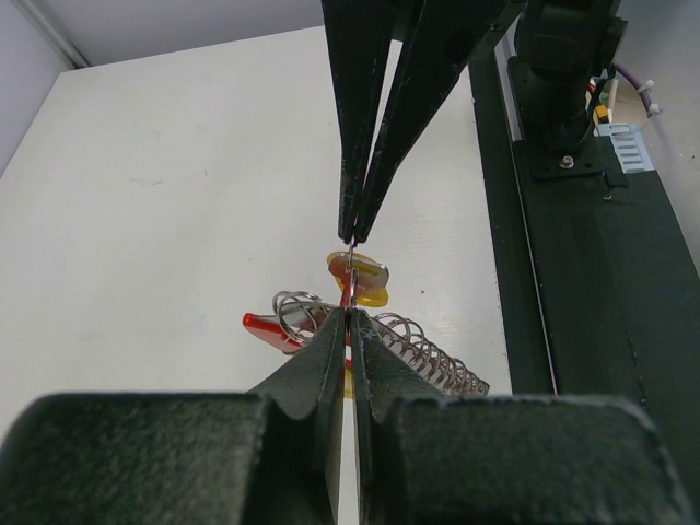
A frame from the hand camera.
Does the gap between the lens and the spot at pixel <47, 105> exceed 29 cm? Yes
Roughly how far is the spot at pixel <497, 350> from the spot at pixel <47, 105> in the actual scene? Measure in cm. 79.8 cm
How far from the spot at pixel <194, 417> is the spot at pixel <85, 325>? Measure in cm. 53.3 cm
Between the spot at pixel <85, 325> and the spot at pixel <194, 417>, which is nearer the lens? The spot at pixel <194, 417>
